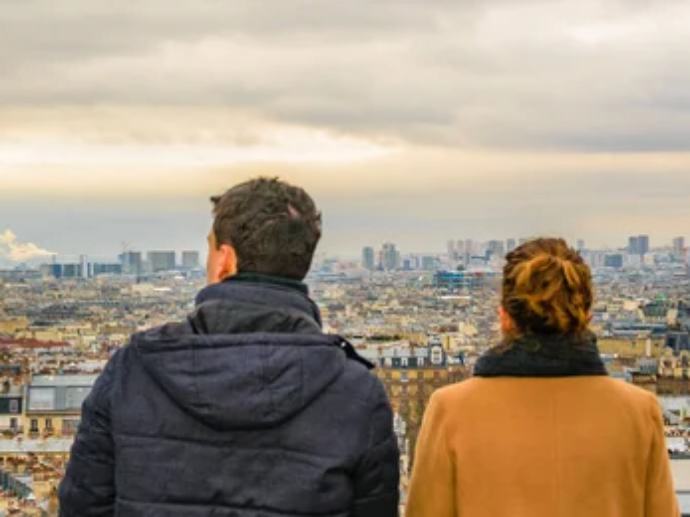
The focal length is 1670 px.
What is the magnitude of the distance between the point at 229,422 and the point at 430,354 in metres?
67.3

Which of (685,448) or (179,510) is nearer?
(179,510)

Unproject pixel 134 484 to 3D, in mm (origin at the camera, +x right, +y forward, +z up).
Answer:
(-636, 5071, -682)

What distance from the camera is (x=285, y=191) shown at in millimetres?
5143

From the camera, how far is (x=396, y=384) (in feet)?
226

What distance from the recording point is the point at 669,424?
46.8m

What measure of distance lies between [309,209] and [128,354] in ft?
2.33

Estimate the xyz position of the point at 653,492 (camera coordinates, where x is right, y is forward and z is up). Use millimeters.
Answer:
(999, 5369, -758)

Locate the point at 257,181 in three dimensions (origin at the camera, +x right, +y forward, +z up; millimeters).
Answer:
(-271, 5190, 237)

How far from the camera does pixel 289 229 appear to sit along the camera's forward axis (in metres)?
5.14

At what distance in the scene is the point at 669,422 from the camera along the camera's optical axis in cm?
4919

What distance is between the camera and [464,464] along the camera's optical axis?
5.31 metres

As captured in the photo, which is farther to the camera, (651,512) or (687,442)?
(687,442)

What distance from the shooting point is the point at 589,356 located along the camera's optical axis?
17.3ft

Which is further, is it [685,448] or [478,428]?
[685,448]

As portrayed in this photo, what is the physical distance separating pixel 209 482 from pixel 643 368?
7033 centimetres

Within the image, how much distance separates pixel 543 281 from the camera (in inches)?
203

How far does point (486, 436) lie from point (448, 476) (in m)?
0.18

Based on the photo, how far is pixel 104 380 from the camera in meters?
5.13

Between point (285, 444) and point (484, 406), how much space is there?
0.74m

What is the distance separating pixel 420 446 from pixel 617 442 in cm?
64
